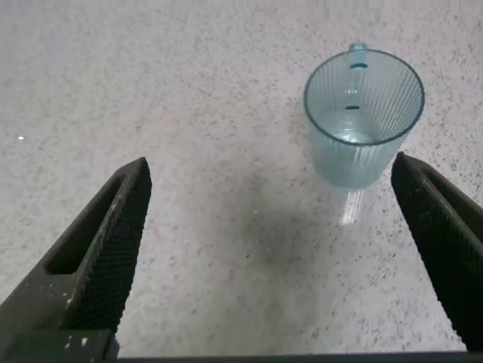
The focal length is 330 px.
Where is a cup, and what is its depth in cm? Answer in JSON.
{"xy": [364, 87], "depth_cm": 29.0}
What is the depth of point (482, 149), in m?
0.309
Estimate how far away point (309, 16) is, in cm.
42.1
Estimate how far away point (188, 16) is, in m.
0.467
